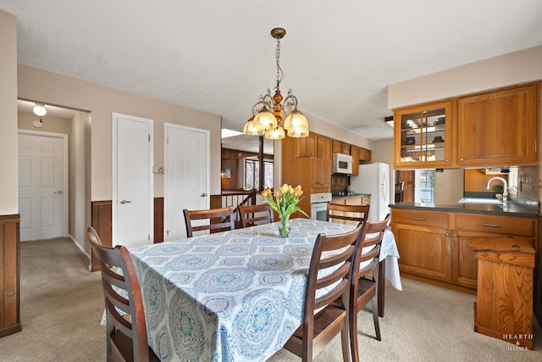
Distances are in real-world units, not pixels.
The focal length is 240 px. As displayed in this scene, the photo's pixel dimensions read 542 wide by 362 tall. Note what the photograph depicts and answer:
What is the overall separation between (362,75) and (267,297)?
2777 millimetres

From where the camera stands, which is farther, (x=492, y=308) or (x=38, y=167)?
(x=38, y=167)

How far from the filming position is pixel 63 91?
115 inches

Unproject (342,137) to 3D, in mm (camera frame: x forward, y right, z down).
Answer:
(5637, 1647, -994)

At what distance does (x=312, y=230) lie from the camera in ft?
6.86

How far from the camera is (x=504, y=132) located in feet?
8.13

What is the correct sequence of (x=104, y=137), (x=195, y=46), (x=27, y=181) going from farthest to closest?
(x=27, y=181) > (x=104, y=137) > (x=195, y=46)

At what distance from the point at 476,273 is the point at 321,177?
2518 millimetres

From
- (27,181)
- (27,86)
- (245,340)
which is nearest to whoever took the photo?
(245,340)

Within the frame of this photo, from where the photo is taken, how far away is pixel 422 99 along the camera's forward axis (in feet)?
9.55

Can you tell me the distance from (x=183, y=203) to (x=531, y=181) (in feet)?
14.6

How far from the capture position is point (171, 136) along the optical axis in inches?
153

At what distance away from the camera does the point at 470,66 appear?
260cm

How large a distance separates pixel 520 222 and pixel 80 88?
4981 millimetres

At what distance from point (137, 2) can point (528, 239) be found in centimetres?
373

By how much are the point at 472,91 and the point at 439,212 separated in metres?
1.33

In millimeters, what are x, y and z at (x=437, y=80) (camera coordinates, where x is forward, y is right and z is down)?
(2809, 1908, -1146)

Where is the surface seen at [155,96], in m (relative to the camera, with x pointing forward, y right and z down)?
(3.58, -1.69, -1.24)

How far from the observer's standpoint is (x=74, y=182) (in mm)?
4516

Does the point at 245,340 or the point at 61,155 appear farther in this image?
the point at 61,155

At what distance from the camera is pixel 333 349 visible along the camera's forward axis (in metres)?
1.70

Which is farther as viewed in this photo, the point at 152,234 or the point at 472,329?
the point at 152,234

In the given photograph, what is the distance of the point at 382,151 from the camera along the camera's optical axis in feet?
22.9
